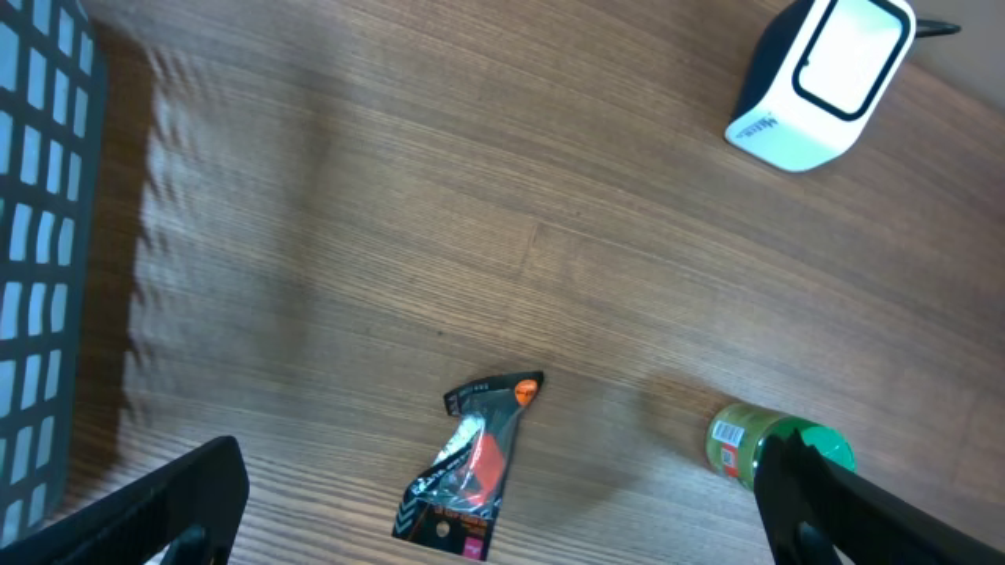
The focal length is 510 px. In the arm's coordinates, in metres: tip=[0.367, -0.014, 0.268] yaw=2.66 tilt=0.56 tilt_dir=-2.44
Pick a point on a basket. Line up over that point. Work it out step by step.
Basket: pixel (32, 236)
Going straight down, the gripper lands at: (410, 350)
Gap right in the image ≈ -0.187 m
Gap up in the image ≈ 0.062 m
Image right, in the arm's axes = (cos(yaw), sin(yaw)) = (cos(2.66), sin(2.66)) = (-0.886, 0.463)
Image up, in the arm's axes = (-sin(yaw), cos(yaw)) = (-0.463, -0.886)
Move = gap right × image right + gap up × image up = -0.187 × (-0.886, 0.463) + 0.062 × (-0.463, -0.886) = (0.137, -0.142) m
Goal = tip + move = (0.367, -0.014) + (0.137, -0.142) = (0.504, -0.156) m
Distance to move = √(0.137² + (-0.142)²) = 0.197 m
Lined up before moving (within 0.02 m)? 0.197 ≥ 0.02, so no
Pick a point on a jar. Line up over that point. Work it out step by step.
Jar: pixel (734, 440)
Going straight down, the gripper lands at: (410, 350)
Gap right in the image ≈ 0.244 m
Gap up in the image ≈ -0.068 m
Image right, in the arm's axes = (cos(yaw), sin(yaw)) = (cos(2.66), sin(2.66)) = (-0.886, 0.463)
Image up, in the arm's axes = (-sin(yaw), cos(yaw)) = (-0.463, -0.886)
Move = gap right × image right + gap up × image up = 0.244 × (-0.886, 0.463) + (-0.068) × (-0.463, -0.886) = (-0.185, 0.173) m
Goal = tip + move = (0.367, -0.014) + (-0.185, 0.173) = (0.182, 0.159) m
Distance to move = √((-0.185)² + 0.173²) = 0.253 m
Lined up before moving (within 0.02 m)? 0.253 ≥ 0.02, so no
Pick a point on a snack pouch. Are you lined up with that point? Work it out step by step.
Snack pouch: pixel (470, 470)
Going straight down, the gripper lands at: (410, 350)
Gap right in the image ≈ 0.041 m
Gap up in the image ≈ -0.081 m
Image right, in the arm's axes = (cos(yaw), sin(yaw)) = (cos(2.66), sin(2.66)) = (-0.886, 0.463)
Image up, in the arm's axes = (-sin(yaw), cos(yaw)) = (-0.463, -0.886)
Move = gap right × image right + gap up × image up = 0.041 × (-0.886, 0.463) + (-0.081) × (-0.463, -0.886) = (0.001, 0.091) m
Goal = tip + move = (0.367, -0.014) + (0.001, 0.091) = (0.368, 0.077) m
Distance to move = √(0.001² + 0.091²) = 0.091 m
Lined up (within 0.02 m)? 0.091 ≥ 0.02, so no
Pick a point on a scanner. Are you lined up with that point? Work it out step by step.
Scanner: pixel (817, 87)
Going straight down, the gripper lands at: (410, 350)
Gap right in the image ≈ 0.296 m
Gap up in the image ≈ 0.203 m
Image right, in the arm's axes = (cos(yaw), sin(yaw)) = (cos(2.66), sin(2.66)) = (-0.886, 0.463)
Image up, in the arm's axes = (-sin(yaw), cos(yaw)) = (-0.463, -0.886)
Move = gap right × image right + gap up × image up = 0.296 × (-0.886, 0.463) + 0.203 × (-0.463, -0.886) = (-0.356, -0.043) m
Goal = tip + move = (0.367, -0.014) + (-0.356, -0.043) = (0.011, -0.057) m
Distance to move = √((-0.356)² + (-0.043)²) = 0.359 m
Lined up (within 0.02 m)? 0.359 ≥ 0.02, so no
